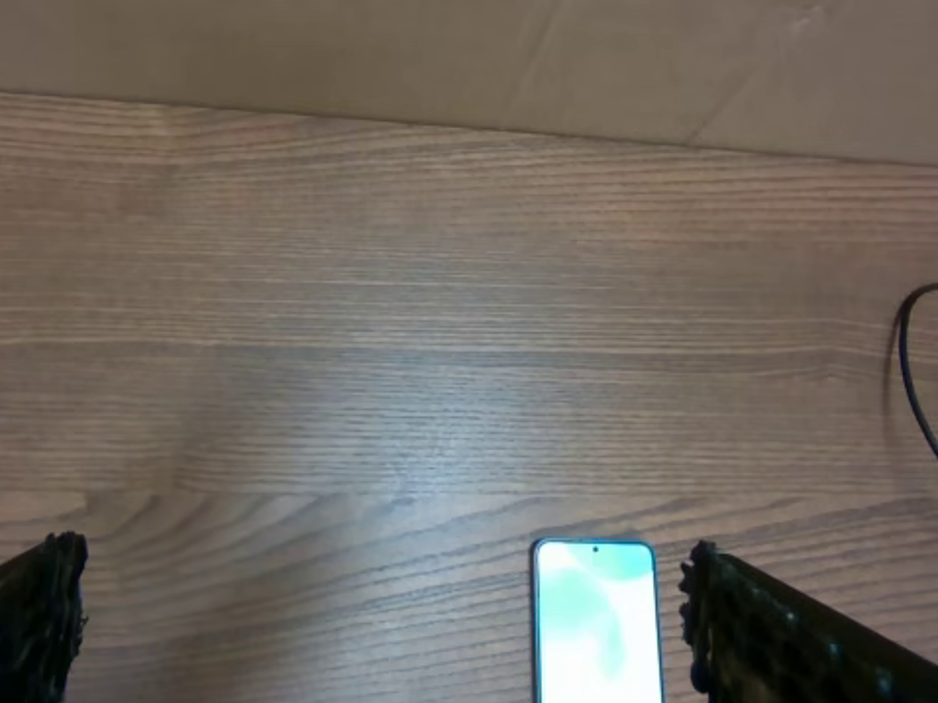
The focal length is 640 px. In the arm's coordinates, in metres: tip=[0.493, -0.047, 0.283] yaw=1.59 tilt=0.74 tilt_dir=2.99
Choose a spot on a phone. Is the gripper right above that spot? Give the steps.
Phone: at (595, 588)
Where the gripper would land: (312, 544)
Offset right in the picture ~ 0.167 m
Offset up in the picture ~ -0.024 m
Picture right, in the arm's axes = (cos(yaw), sin(yaw)) = (cos(1.59), sin(1.59)) = (-0.019, 1.000)
Picture up, in the arm's axes = (-sin(yaw), cos(yaw)) = (-1.000, -0.019)
Move = offset right * picture right + offset up * picture up = 0.167 * (-0.019, 1.000) + (-0.024) * (-1.000, -0.019) = (0.021, 0.167) m
Target = tip + move = (0.493, -0.047) + (0.021, 0.167) = (0.514, 0.120) m
Distance to move = sqrt(0.021**2 + 0.167**2) = 0.168 m
Lined up (within 0.02 m)? 0.168 >= 0.02, so no
